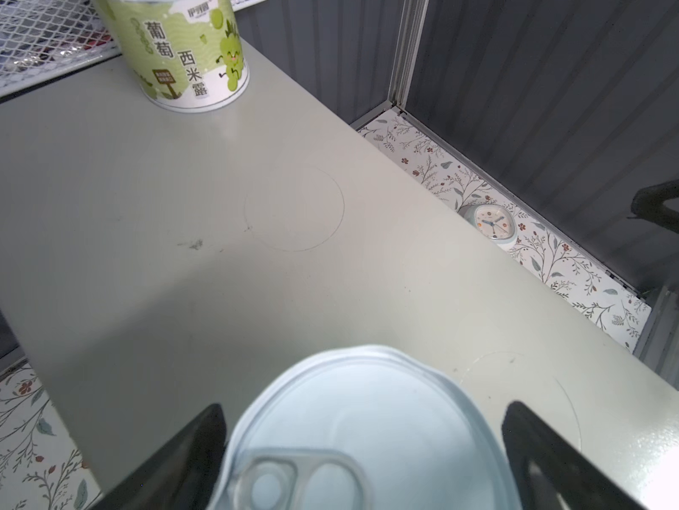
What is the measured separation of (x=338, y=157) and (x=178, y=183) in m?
0.10

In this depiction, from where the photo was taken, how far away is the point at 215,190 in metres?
0.18

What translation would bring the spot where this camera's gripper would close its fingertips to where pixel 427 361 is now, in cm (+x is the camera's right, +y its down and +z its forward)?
(3.8, 0.0, 4.8)

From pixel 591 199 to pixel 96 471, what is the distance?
770mm

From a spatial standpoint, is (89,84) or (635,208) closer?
(635,208)

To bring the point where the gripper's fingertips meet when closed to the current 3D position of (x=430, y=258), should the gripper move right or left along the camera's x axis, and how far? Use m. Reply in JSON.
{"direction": "right", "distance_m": 0.047}

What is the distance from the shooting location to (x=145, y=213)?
0.17 meters

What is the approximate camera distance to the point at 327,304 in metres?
0.15

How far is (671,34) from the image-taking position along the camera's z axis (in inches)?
13.92

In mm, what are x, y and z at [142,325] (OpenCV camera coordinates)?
(-95, 32, 148)

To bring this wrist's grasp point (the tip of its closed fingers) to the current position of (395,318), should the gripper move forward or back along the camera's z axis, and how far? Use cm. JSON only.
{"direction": "forward", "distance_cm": 5.7}

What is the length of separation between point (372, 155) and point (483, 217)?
455mm

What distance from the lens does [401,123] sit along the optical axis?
713mm

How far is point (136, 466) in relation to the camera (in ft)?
0.41

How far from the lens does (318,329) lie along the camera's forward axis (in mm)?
148

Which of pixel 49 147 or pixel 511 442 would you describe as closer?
pixel 511 442

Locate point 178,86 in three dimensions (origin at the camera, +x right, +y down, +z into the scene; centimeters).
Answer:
(-10.1, -10.1, 19.3)

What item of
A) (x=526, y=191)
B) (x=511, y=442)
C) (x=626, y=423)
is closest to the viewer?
(x=511, y=442)

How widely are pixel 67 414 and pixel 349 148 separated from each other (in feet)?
0.63

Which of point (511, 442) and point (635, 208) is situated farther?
point (635, 208)

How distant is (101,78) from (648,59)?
664 millimetres

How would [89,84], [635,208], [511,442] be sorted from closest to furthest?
1. [511,442]
2. [635,208]
3. [89,84]

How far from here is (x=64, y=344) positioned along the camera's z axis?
0.475ft

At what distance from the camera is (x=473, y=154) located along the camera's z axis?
707 millimetres

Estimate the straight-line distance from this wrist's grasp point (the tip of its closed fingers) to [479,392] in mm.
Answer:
75

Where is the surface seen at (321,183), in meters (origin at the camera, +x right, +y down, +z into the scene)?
(-0.010, -0.043, 0.187)

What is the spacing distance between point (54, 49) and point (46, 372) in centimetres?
21.4
